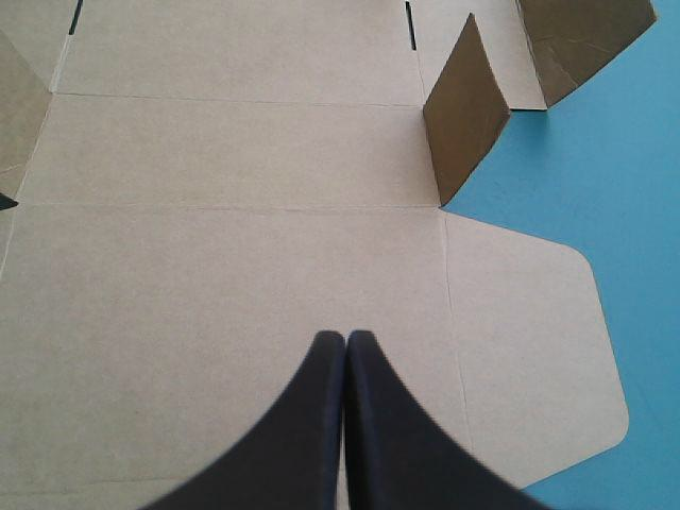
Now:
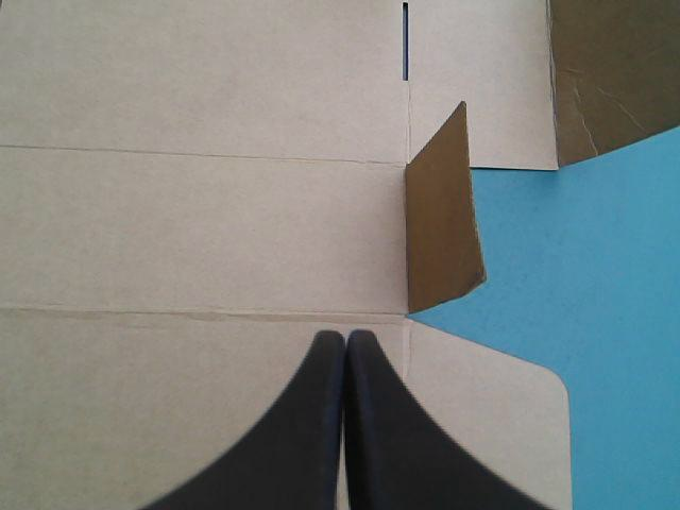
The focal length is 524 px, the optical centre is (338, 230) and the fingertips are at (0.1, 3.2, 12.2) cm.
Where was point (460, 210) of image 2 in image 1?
[481, 82]
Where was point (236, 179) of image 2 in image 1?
[282, 117]
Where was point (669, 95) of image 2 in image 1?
[625, 20]
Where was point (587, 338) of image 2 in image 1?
[597, 227]
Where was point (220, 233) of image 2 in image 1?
[272, 154]
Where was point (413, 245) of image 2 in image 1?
[439, 151]
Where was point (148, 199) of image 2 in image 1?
[209, 131]
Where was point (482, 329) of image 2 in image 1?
[507, 223]
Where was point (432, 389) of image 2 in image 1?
[471, 265]
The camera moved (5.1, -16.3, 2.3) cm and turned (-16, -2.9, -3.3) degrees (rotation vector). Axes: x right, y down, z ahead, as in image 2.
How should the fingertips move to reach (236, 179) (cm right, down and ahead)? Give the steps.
Same point in image 1: (282, 117)
Lens distortion: small
Corrected for the turn = (282, 117) rotated by (16, 2.9, 3.3) degrees = (316, -52)
Disparity in y = -52 - 179 = -231 px
Pixels from centre = -52 - 230 = -282 px
Depth = (focal length · move down - pixels from centre · move ahead) / disparity = (524 · (-16.3) - (-282) · 2.3) / (-231) = (-8541.2 - (-648.6)) / (-231) = -7892.6 / (-231) = 34.2 cm
Right of the camera = (x - centre x) · depth / focal length = (236 - 338) · 34.2 / 524 = -6.7 cm
Down from the camera = (y - centre y) · depth / focal length = (179 - 230) · 34.2 / 524 = -3.3 cm
Offset = (right, down, depth) - fingertips = (-6.7, -3.3, 34.2) - (0.1, 3.2, 12.2) = (-6.8, -6.5, 22.0) cm
Is that point where the fingertips would close? no
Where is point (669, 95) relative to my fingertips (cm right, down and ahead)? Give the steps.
Same point in image 1: (625, 20)
Lens distortion: small
Corrected for the turn = (625, 20) rotated by (16, 2.9, 3.3) degrees = (734, -166)
Disparity in y = -166 - 95 = -261 px
Pixels from centre = -166 - 230 = -396 px
Depth = (focal length · move down - pixels from centre · move ahead) / disparity = (524 · (-16.3) - (-396) · 2.3) / (-261) = (-8541.2 - (-910.8)) / (-261) = -7630.4 / (-261) = 29.2 cm
Right of the camera ≈ 18.2 cm
Down from the camera ≈ -7.5 cm
Offset = (right, down, depth) - fingertips = (18.2, -7.5, 29.2) - (0.1, 3.2, 12.2) = (18.1, -10.7, 17.0) cm
Is that point where the fingertips would close? no
